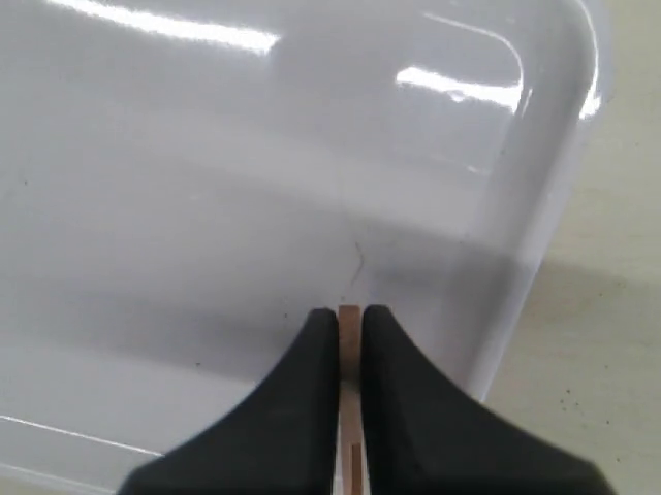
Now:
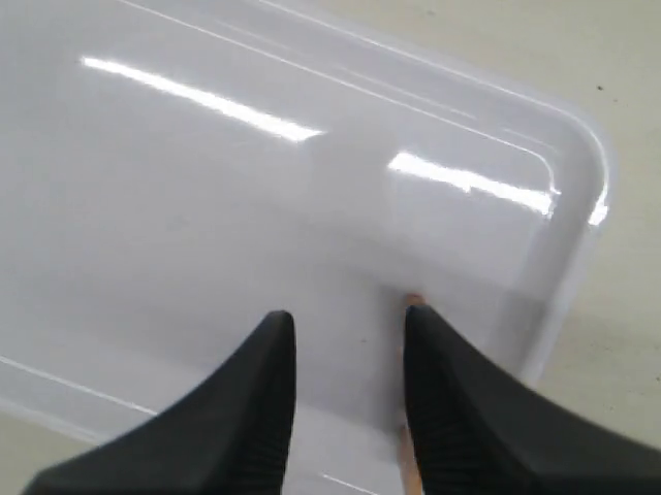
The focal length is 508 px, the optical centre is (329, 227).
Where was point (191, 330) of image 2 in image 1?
[60, 319]
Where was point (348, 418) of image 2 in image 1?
hidden
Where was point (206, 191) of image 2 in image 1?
[35, 135]
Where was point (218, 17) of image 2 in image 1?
out of view
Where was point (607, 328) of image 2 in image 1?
[597, 265]
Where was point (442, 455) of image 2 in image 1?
on the gripper
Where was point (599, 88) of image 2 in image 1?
out of view
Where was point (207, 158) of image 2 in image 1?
[25, 88]
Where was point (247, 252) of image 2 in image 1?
[109, 213]
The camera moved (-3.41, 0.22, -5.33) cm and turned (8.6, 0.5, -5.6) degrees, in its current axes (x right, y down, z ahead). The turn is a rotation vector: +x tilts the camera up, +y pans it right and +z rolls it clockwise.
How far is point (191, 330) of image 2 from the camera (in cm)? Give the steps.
Same point in image 1: (60, 319)
Lens distortion: small
Corrected for the turn = (60, 319) rotated by (-8.6, -0.5, 5.6) degrees = (33, 373)
Shift in x = 33 - 191 = -158 px
Pixels from centre = 33 - 329 = -296 px
Depth = (focal length * move right - pixels from centre * move ahead) / shift = (508 * (-3.41) - (-296) * (-5.33)) / (-158) = (-1732.28 - 1577.68) / (-158) = -3309.96 / (-158) = 20.9 cm
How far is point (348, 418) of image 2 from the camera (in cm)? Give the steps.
Same point in image 1: hidden, so can't triangulate
Depth by eye ~ 21.5 cm
